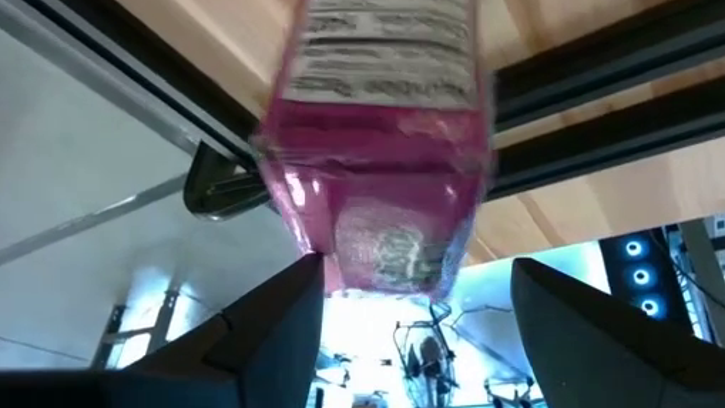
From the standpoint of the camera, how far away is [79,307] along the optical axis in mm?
3012

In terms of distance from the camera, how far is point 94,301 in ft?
9.60

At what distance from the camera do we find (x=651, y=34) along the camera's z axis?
0.17 m

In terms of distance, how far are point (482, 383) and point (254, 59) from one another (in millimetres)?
3510

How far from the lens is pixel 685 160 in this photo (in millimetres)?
252

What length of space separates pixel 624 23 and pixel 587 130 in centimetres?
5.9

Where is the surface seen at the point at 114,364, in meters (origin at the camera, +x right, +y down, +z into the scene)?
(-1.533, 0.991, 2.901)

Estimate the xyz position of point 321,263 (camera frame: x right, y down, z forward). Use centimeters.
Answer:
(-0.9, 1.3, 10.3)

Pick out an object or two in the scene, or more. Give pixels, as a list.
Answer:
- labelled pouch (381, 103)

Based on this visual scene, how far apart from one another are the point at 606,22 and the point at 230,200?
20.4 cm

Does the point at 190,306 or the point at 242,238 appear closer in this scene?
the point at 242,238

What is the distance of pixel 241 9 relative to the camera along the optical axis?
0.20 metres

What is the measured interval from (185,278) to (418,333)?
1.33 meters

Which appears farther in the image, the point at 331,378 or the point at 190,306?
the point at 331,378

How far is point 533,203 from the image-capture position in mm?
299

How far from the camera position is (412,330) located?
2.68 m

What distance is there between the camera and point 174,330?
110.07 inches

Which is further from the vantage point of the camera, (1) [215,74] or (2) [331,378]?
(2) [331,378]
